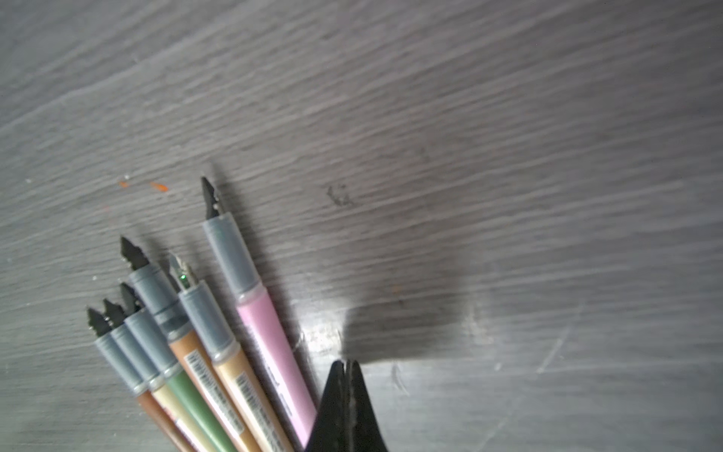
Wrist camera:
Operator: What's the z-distance of the spot at pixel (520, 363) from the camera in centimeters? Format: JSON
Robot: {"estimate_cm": 8.7}
Operator: Farther one, the spot at pixel (444, 37) or the thin pens near (218, 352)? Format: JSON
Robot: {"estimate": "thin pens near (218, 352)"}
Operator: Kindly provide the distance between the spot at pixel (64, 325) and the thin pens near (218, 352). In centimeters, please. Format: JSON
Robot: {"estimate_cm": 10.4}
